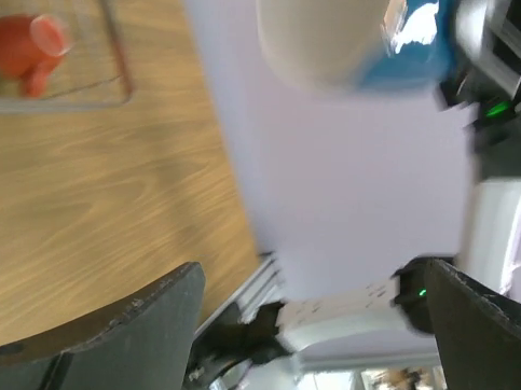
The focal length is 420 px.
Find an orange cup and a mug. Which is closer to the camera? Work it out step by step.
Orange cup: at (25, 46), depth ≈ 40.3 cm
Mug: at (348, 22), depth ≈ 19.3 cm
Comparison: 19.3 < 40.3
Closer: mug
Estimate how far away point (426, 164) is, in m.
0.86
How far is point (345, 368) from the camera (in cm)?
100.7
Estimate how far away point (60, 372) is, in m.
0.07
